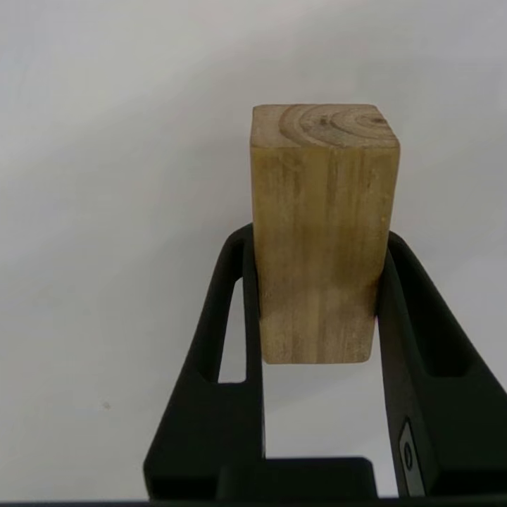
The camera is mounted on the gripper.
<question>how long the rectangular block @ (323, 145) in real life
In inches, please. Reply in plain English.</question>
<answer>around 2.5 inches</answer>
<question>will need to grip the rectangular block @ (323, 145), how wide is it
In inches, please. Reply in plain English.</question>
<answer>It's about 1.1 inches across.</answer>
